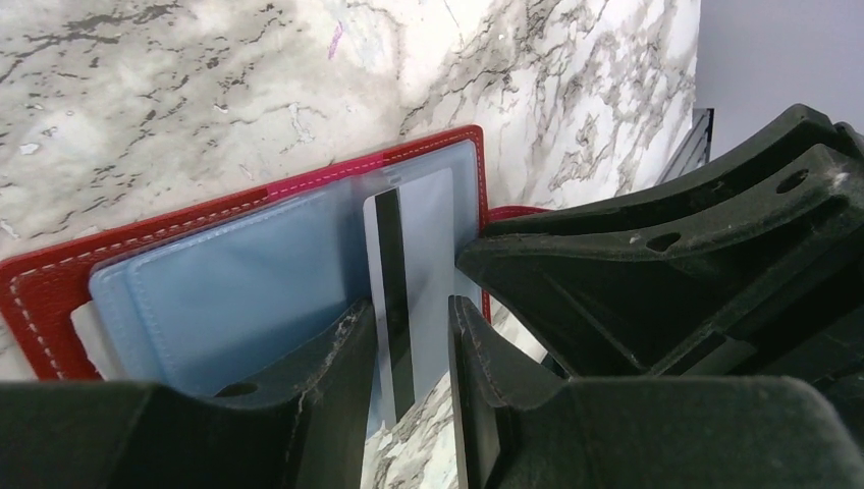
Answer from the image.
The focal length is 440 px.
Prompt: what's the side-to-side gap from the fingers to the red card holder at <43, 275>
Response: Left by 7.1 centimeters

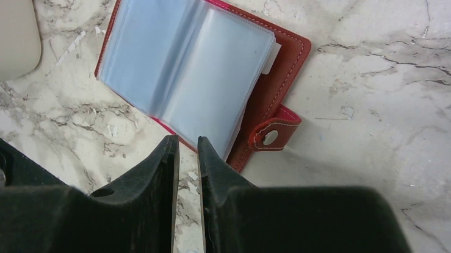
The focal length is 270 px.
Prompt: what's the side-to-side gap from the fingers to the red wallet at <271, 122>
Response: Right by 4.4 centimeters

